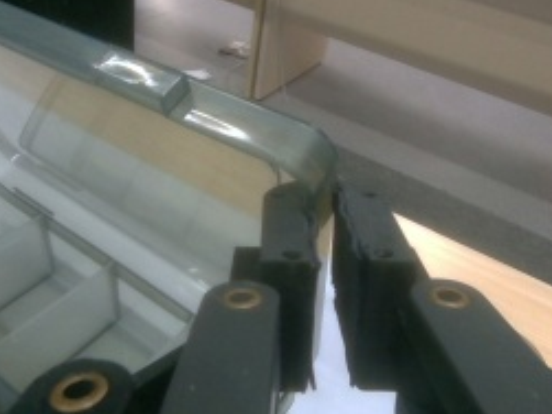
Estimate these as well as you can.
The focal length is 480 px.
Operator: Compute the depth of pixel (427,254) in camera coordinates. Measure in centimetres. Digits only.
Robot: 34.7
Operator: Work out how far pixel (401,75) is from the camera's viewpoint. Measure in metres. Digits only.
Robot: 2.249
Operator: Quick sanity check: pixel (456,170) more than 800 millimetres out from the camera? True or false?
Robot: True
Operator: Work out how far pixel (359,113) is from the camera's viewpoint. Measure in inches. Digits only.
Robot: 74.8
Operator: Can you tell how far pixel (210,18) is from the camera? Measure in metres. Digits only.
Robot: 2.454
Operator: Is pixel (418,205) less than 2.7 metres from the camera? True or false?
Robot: True
